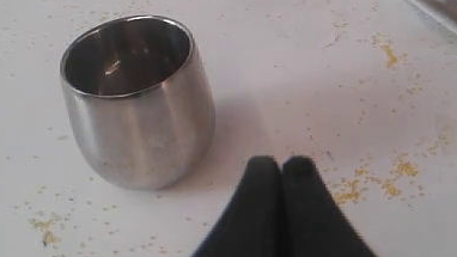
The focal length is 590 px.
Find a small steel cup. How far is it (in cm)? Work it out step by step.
Pixel: (166, 134)
Edge pixels: (118, 19), (160, 188)
Span in the image = sqrt((160 - 118)^2 + (188 - 19)^2) = 174 px
Real span ≈ 9.1 cm
Distance = focal length * real span / span in the image = 590 * 9.1 / 174 = 30.9 cm
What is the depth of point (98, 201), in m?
0.31
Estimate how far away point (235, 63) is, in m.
0.40
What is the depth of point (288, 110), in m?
0.35
